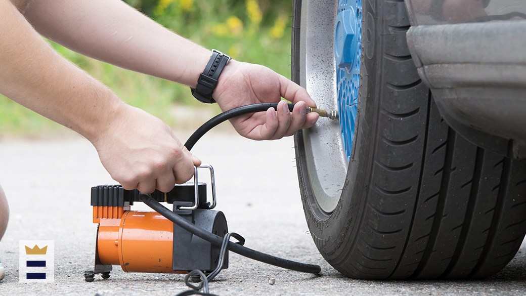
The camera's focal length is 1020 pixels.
(1) Tell me the distance between the camera and the wristwatch near [210, 77].
Solution: Looks like 120 centimetres.
